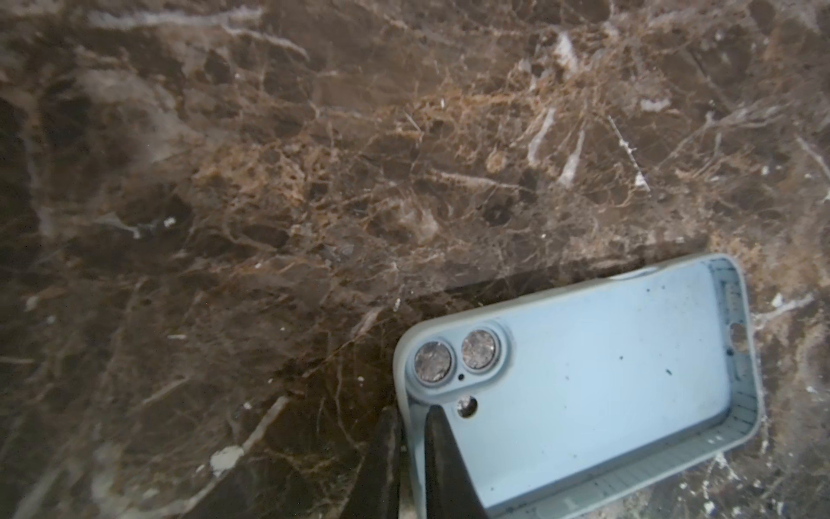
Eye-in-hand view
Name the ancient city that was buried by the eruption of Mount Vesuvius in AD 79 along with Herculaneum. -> Pompeii
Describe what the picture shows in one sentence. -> An empty light blue phone case lies with its open side up on a brown marble-patterned surface, with dark gripper tips reaching in from the bottom edge.
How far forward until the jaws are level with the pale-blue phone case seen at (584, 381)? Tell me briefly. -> It's 2.0 cm.
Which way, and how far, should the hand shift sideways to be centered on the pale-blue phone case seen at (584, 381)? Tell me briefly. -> It's 6.9 cm right.
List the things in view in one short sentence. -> A light blue phone case, a brown marbled surface and the dark tips of a gripper are in view.
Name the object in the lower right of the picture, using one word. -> Case
